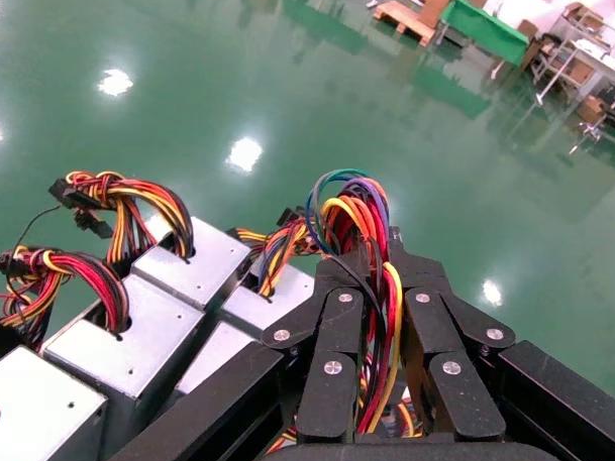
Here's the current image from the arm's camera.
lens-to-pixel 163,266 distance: 14 in
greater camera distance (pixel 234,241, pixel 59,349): pixel 234,241
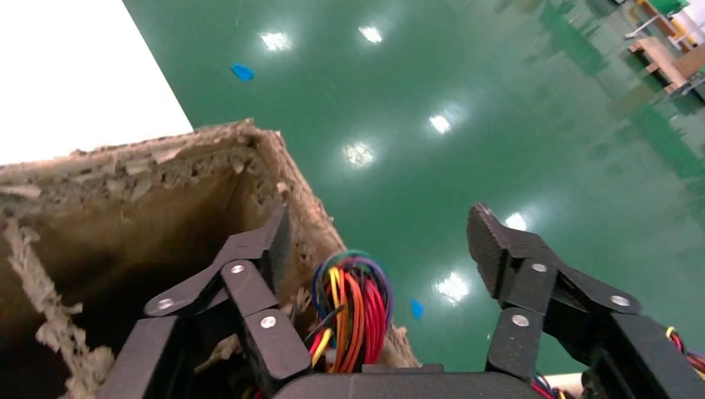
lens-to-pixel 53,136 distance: 14 in
